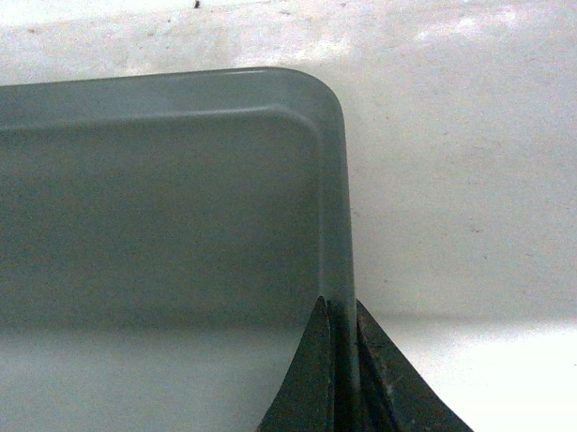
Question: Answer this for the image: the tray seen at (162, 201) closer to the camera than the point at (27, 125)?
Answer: Yes

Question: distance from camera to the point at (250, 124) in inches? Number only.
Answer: 6.8

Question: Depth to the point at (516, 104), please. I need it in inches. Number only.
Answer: 6.3

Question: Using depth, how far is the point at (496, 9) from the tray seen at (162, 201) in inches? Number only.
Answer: 8.0

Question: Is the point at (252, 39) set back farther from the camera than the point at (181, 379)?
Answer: Yes

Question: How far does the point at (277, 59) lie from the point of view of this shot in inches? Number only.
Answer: 8.0

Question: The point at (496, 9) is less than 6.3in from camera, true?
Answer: No

